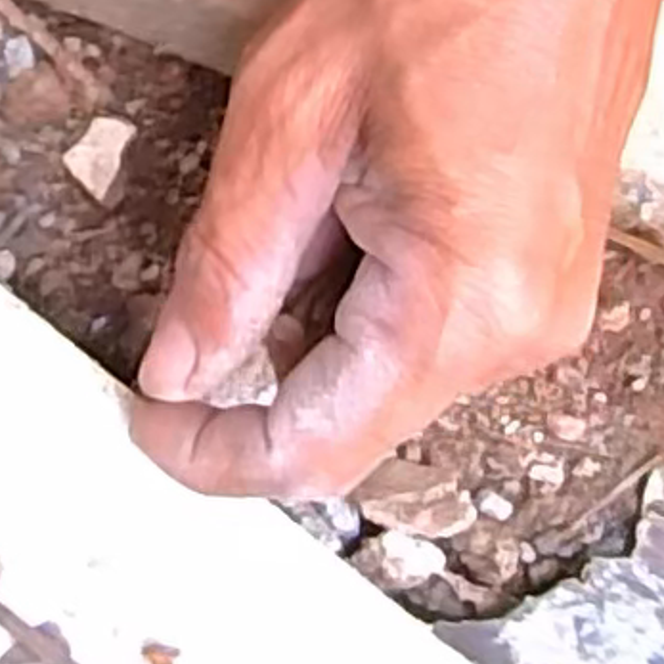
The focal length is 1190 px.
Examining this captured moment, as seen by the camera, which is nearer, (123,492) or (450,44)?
(450,44)

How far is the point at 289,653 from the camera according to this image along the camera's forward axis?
0.246m

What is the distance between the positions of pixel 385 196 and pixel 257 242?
0.028m

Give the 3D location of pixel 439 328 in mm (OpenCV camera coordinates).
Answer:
(17, -1, 196)

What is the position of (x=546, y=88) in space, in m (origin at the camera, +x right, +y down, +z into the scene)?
(0.035, -0.040, 0.200)

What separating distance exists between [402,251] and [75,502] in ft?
0.326

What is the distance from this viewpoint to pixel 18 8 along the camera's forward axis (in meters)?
0.324

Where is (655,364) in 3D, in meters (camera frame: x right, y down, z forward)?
(0.083, 0.008, 0.311)

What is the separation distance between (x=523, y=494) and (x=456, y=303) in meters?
0.120

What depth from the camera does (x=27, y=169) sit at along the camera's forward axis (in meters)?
0.324

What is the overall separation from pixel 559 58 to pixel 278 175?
2.03 inches

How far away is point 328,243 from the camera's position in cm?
22.9

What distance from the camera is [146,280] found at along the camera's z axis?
1.037 feet

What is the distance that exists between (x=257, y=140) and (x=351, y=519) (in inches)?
4.61

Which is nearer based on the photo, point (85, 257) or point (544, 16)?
point (544, 16)

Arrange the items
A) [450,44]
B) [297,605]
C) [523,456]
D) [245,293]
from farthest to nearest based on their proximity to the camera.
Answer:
[523,456], [297,605], [245,293], [450,44]

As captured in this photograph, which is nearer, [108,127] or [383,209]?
[383,209]

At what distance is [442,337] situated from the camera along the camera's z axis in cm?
19.7

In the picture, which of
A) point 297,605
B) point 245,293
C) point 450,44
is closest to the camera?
point 450,44

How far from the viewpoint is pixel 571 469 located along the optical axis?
305mm

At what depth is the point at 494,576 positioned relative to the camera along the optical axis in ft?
0.961

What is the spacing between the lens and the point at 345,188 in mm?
214

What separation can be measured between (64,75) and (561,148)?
16.9cm
